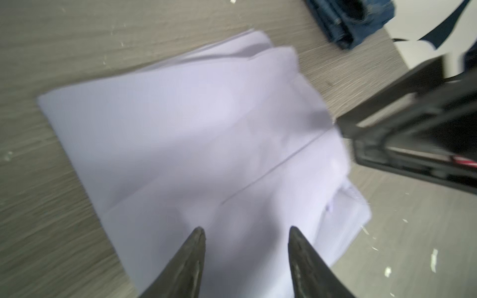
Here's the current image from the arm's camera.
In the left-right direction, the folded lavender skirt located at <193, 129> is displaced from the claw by thirty-nine millimetres to the left.
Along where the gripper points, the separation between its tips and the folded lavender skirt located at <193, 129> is sixty-four millimetres.
